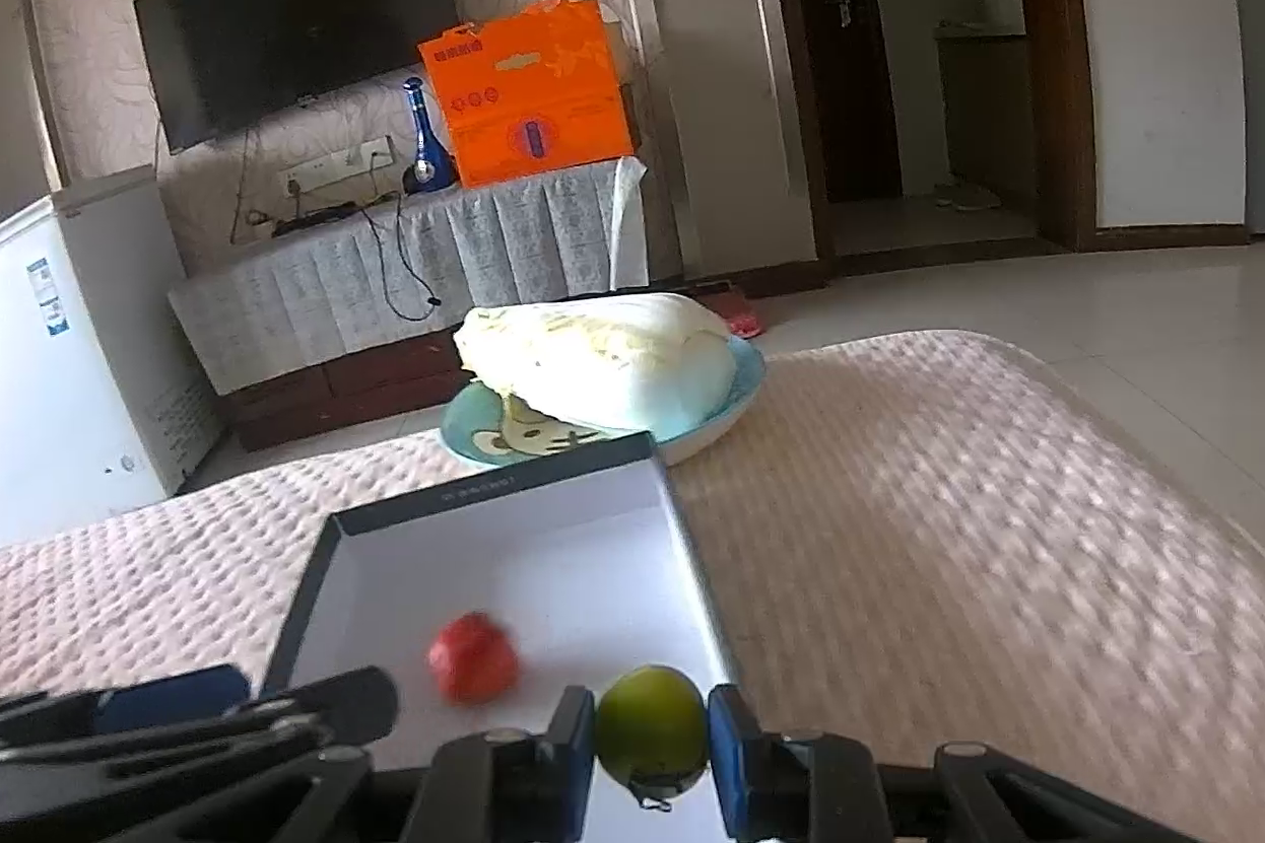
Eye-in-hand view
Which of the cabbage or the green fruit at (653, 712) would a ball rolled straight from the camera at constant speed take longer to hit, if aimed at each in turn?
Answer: The cabbage.
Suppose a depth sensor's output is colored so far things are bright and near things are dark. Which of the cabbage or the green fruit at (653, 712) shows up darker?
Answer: The green fruit.
